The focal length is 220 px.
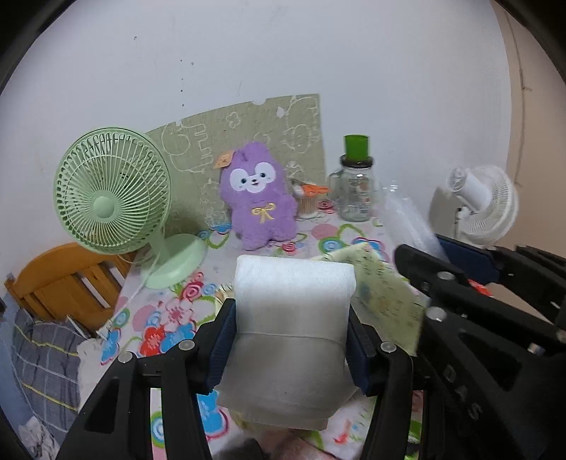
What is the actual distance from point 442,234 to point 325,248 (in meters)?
0.747

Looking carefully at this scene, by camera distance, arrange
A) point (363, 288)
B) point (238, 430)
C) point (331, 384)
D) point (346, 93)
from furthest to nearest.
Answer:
point (346, 93) > point (363, 288) > point (238, 430) > point (331, 384)

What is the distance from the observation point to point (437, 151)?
1.830ft

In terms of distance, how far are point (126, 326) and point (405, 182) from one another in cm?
83.5

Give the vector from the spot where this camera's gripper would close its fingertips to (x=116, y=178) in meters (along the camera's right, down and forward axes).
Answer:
(-0.233, -0.130, 0.091)

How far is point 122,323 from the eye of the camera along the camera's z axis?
320 mm

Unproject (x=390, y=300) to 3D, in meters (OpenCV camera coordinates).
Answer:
(0.121, 0.060, 0.224)

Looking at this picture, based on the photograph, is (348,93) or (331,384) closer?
(331,384)

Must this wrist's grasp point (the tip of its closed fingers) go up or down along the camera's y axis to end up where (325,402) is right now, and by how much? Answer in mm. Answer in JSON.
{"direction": "down", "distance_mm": 32}

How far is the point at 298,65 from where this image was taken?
360mm

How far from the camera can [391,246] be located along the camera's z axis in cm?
39.3

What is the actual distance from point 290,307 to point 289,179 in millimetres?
465

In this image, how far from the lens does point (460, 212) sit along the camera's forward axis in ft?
1.744

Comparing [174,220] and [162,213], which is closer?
[162,213]

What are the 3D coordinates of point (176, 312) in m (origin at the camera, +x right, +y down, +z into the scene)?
(-0.191, 0.114, 0.336)

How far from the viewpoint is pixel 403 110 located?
18.18 inches

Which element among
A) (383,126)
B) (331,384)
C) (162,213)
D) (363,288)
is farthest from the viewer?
(383,126)

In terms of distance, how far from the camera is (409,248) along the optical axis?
0.350 ft

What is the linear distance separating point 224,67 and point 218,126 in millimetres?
141

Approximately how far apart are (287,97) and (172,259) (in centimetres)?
44.0

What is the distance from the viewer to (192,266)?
42.2cm

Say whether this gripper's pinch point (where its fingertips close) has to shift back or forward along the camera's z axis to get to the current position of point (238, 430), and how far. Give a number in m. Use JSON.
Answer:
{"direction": "forward", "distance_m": 0.052}

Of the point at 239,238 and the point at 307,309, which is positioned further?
the point at 239,238

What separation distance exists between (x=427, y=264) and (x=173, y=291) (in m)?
0.416

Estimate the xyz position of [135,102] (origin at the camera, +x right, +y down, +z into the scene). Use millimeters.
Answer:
(-333, -323, 314)

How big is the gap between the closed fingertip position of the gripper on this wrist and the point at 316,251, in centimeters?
29.3

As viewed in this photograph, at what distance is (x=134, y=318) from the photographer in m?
0.329
